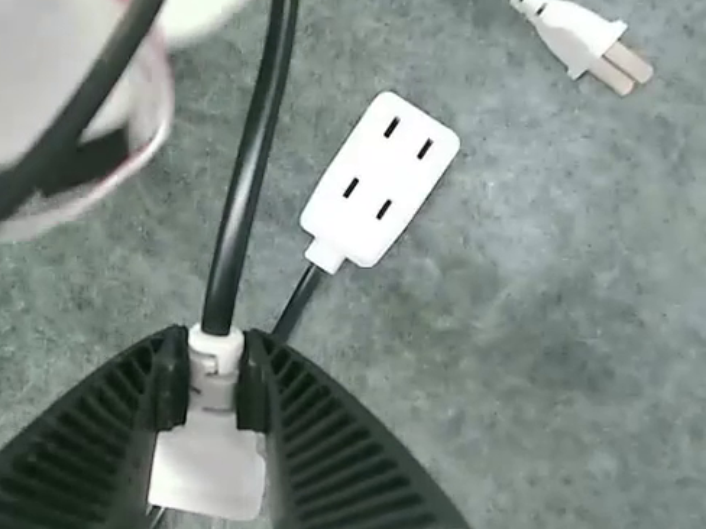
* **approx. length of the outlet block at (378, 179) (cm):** 5.7
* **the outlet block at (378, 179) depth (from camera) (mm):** 199
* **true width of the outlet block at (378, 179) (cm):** 3.0
